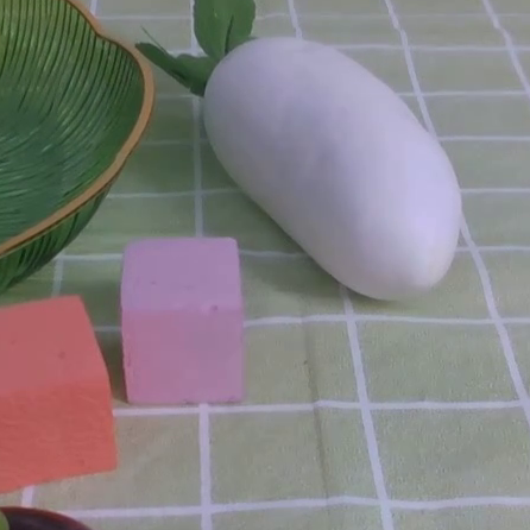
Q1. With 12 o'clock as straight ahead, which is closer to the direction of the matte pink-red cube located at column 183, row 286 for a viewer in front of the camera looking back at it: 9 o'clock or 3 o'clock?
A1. 3 o'clock.

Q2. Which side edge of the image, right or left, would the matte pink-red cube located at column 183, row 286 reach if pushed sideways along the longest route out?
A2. Right.

